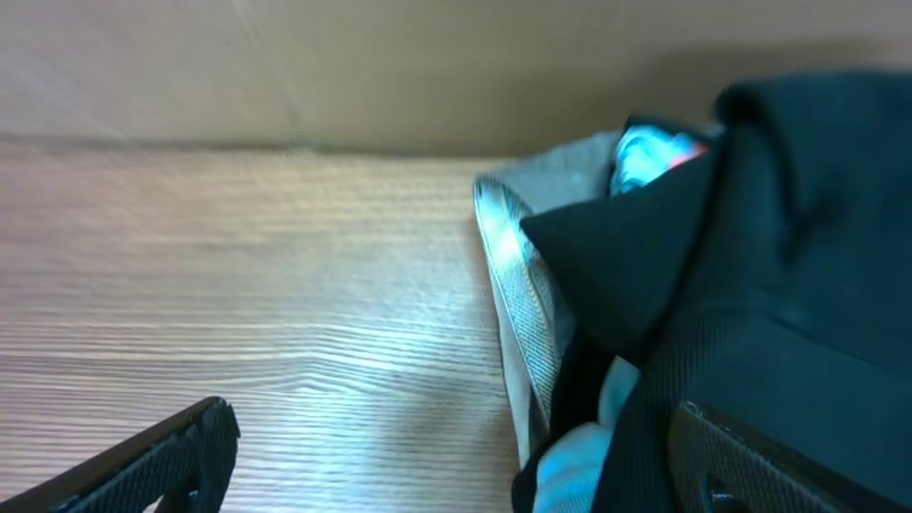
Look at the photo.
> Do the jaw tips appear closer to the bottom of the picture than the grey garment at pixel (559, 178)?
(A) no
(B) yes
B
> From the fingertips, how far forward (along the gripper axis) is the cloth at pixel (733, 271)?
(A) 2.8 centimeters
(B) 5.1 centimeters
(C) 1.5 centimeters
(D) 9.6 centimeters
B
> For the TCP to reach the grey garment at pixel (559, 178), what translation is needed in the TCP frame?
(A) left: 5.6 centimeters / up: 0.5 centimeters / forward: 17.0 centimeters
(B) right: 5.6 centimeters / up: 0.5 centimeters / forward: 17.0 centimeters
B
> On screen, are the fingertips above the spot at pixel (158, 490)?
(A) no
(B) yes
B
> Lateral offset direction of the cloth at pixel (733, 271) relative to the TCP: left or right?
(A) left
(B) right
B
